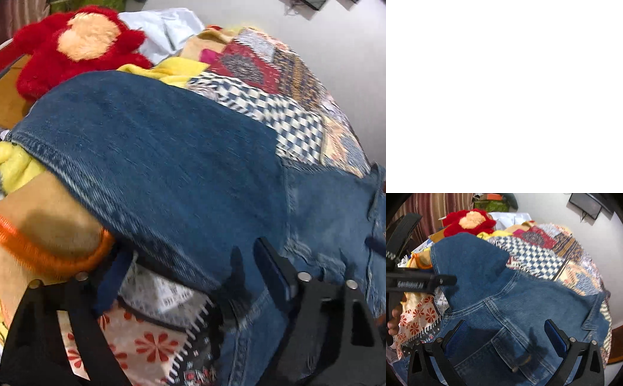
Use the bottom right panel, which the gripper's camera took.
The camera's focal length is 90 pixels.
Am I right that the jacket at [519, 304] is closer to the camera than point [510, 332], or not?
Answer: Nope
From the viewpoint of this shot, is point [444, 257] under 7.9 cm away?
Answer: Nope
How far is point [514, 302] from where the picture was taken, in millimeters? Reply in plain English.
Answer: The camera sees point [514, 302] at a depth of 169 mm.
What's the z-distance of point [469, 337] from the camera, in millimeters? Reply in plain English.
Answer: The depth of point [469, 337] is 129 mm.
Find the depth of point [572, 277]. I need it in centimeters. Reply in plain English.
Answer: Measured from the camera, point [572, 277] is 21.6 cm away.
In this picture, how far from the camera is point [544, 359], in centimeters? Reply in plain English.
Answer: Point [544, 359] has a depth from the camera of 11.9 cm.
